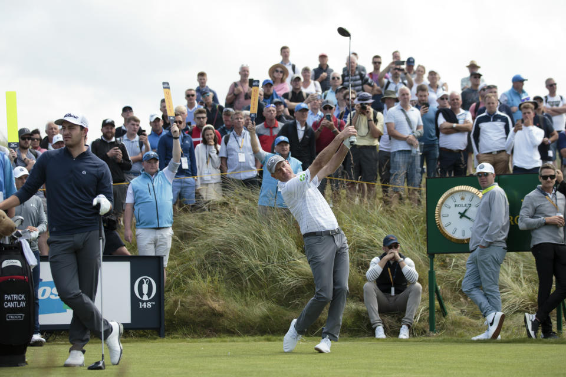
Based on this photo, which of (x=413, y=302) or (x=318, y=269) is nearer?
(x=318, y=269)

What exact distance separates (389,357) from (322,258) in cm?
127

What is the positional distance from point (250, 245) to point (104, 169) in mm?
12594

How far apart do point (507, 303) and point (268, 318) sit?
4.06 metres

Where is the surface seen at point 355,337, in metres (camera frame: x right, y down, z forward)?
(1.15, 2.36, 22.34)

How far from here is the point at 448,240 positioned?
2308 cm

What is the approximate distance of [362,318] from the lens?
909 inches

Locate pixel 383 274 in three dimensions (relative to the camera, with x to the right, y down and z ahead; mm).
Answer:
(1601, 1376, 22578)

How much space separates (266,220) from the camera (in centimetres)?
2697

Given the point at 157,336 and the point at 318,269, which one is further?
the point at 157,336

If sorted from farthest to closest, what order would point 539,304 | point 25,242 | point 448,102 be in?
point 448,102
point 539,304
point 25,242

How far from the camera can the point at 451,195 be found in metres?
23.2

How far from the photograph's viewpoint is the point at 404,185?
103 feet

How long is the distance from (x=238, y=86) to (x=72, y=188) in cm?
2285

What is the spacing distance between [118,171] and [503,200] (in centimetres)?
929

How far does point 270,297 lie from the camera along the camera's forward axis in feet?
80.9

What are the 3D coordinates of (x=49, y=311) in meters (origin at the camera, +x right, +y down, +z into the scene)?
(-3.49, 1.84, 21.17)

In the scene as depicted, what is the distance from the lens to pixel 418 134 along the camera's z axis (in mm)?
30359

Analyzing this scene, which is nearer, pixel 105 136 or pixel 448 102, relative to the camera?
pixel 105 136

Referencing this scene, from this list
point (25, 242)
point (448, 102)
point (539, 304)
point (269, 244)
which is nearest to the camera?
point (25, 242)

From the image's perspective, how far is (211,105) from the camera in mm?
34562

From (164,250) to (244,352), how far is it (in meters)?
6.81

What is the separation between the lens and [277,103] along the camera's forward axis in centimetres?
3266
